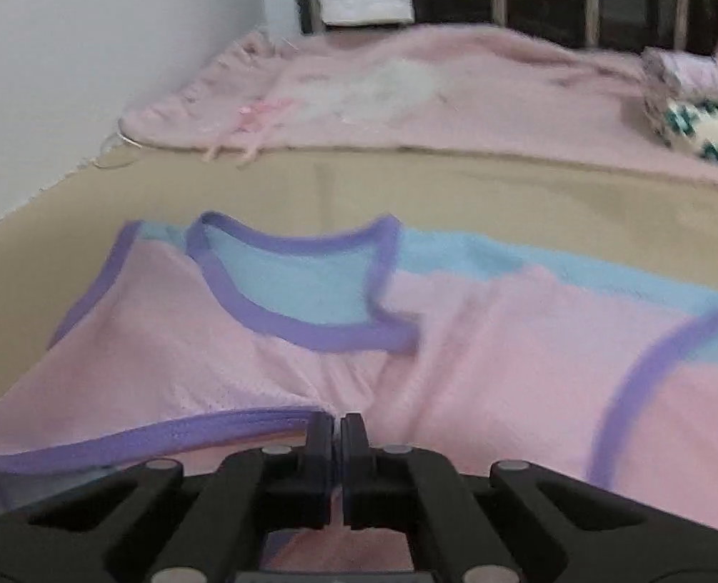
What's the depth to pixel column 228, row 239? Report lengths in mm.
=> 320 millimeters
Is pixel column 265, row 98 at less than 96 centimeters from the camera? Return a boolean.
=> True
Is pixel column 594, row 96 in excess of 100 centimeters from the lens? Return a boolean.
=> False
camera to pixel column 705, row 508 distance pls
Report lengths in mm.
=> 151 millimeters
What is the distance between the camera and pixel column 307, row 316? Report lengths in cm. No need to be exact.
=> 26 centimeters
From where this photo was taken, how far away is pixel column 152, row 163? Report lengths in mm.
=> 487 millimeters
